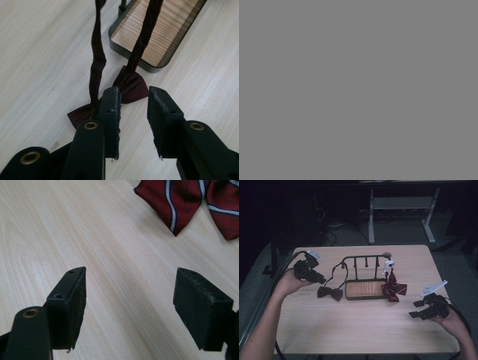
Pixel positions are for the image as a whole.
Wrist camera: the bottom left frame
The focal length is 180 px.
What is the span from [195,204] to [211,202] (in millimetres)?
16

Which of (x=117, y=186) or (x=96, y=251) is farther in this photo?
(x=117, y=186)

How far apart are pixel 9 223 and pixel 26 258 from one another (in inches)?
2.26

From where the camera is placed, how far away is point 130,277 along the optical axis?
0.557ft

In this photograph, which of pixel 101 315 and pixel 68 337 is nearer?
pixel 68 337

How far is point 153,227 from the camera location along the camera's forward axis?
184 millimetres

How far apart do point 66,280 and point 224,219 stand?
0.533ft

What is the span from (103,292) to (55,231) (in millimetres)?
89

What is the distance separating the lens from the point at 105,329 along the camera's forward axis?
6.19 inches

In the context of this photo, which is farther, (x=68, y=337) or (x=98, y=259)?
(x=98, y=259)

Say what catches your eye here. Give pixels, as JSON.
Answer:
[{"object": "striped bow tie", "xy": [210, 193]}]

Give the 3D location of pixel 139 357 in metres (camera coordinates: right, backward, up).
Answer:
(0.017, -0.147, -0.071)

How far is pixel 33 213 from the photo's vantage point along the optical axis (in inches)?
8.12

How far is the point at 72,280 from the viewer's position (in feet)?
0.281

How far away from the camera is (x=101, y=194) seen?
204mm

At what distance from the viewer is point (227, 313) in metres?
0.069

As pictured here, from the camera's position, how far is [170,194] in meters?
0.173

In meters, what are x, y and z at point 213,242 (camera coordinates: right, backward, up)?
(0.090, -0.172, 0.026)
